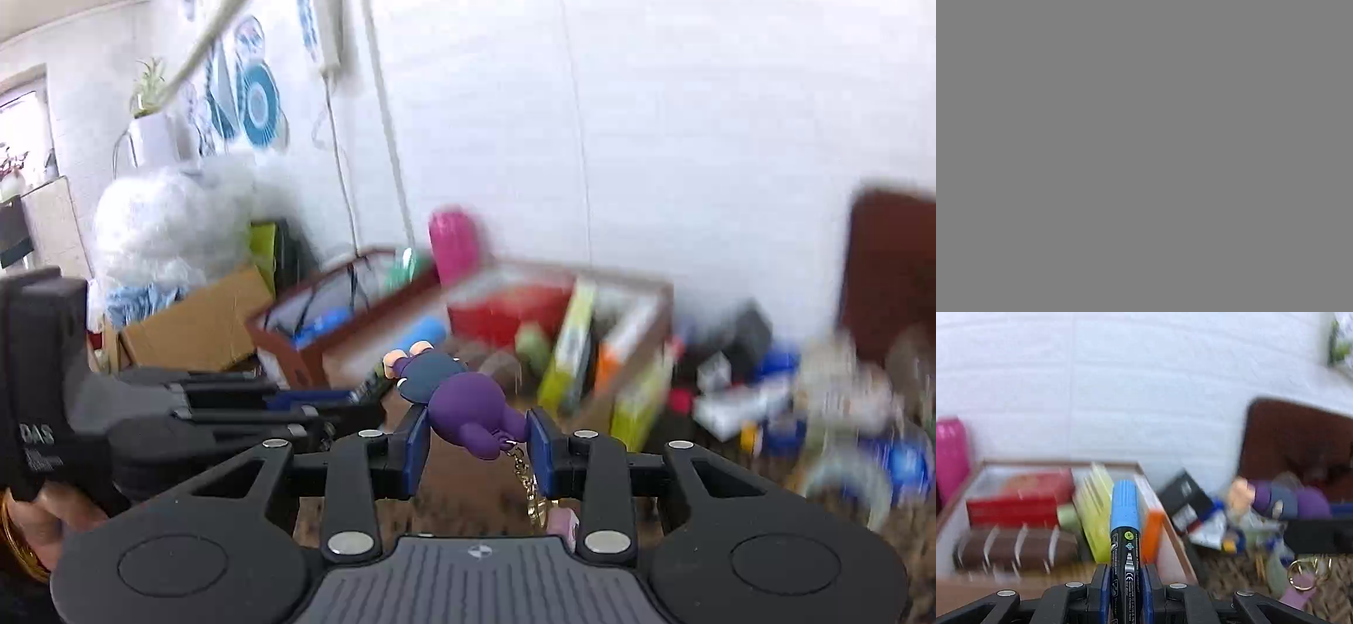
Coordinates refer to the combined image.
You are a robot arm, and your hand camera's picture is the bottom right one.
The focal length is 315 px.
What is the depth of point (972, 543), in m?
0.355
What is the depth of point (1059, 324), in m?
0.434
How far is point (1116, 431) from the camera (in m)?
0.532
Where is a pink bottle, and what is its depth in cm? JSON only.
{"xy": [949, 456], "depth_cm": 44.2}
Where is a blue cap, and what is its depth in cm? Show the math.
Pixel: (1125, 508)
Edges: (1111, 506), (1137, 506)
Apparent size = 1137 − 1111 = 26 px
Actual size ≈ 1.4 cm
Depth = focal length × actual size ÷ apparent size = 315 × 1.4 ÷ 26 = 17.0 cm
